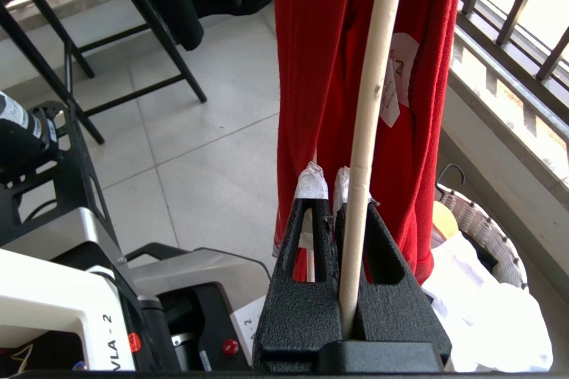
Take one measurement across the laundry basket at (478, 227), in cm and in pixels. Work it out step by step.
Actual size ≈ 21.1 cm
Endpoints: (448, 188), (527, 291)
Apparent size = √((527 − 448)² + (291 − 188)²) = 130 px
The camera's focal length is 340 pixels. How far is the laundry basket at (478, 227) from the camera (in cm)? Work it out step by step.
Distance from the camera = focal length × actual size / apparent size = 340 × 21.1 / 130 = 55.2 cm
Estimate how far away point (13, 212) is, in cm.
45.5
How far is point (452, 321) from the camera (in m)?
0.513
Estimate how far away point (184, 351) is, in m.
0.674
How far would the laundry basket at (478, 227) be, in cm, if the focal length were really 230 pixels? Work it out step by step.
Distance from the camera = focal length × actual size / apparent size = 230 × 21.1 / 130 = 37.3 cm
